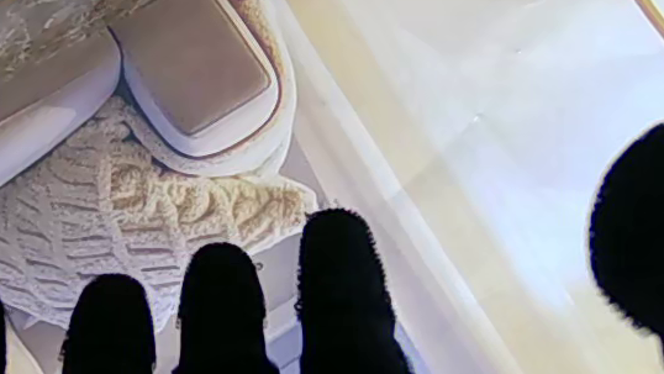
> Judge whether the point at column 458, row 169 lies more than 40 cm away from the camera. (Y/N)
Y
